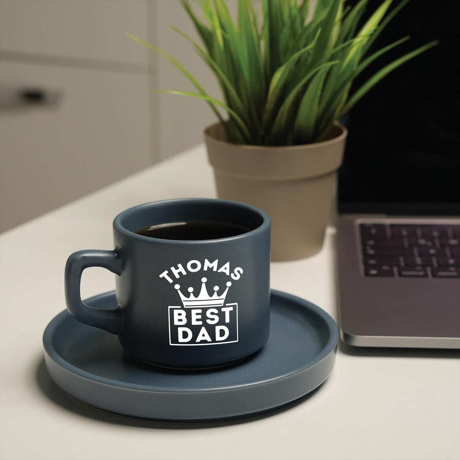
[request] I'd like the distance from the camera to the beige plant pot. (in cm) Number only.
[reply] 62.7
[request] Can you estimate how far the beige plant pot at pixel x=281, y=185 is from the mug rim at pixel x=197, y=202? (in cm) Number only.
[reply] 14.0
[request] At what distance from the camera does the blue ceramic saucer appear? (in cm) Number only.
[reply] 42.0
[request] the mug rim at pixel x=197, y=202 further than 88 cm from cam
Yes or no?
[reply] no
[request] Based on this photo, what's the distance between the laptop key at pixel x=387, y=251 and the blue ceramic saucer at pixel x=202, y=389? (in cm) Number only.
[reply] 23.3
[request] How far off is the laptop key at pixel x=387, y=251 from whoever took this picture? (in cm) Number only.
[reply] 61.3
